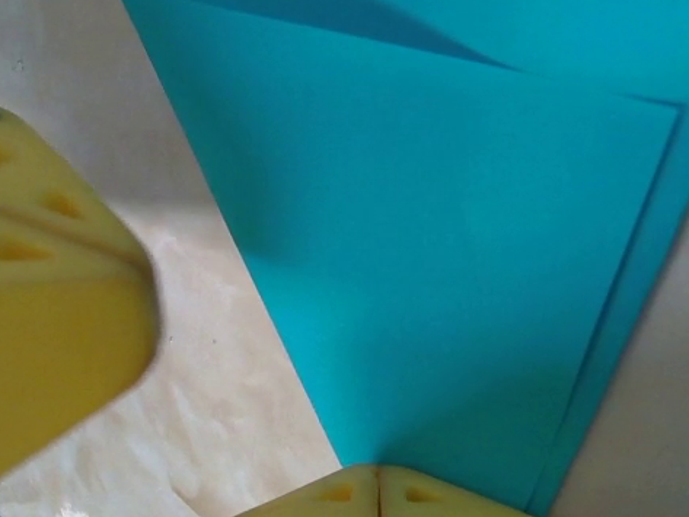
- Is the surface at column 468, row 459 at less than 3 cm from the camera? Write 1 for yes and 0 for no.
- 0
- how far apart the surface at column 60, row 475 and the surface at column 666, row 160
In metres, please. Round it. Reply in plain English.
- The real-world distance between the surface at column 60, row 475 and the surface at column 666, row 160 is approximately 0.20 m.
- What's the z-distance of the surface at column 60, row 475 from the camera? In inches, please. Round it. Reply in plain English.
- Relative to the camera, the surface at column 60, row 475 sits at a depth of 7 in.
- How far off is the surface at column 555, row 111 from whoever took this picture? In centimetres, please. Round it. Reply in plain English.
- Measured from the camera, the surface at column 555, row 111 is 7 cm away.
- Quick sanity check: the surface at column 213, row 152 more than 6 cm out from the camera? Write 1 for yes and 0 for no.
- 1
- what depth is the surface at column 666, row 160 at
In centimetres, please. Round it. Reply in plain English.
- Relative to the camera, the surface at column 666, row 160 sits at a depth of 6 cm.
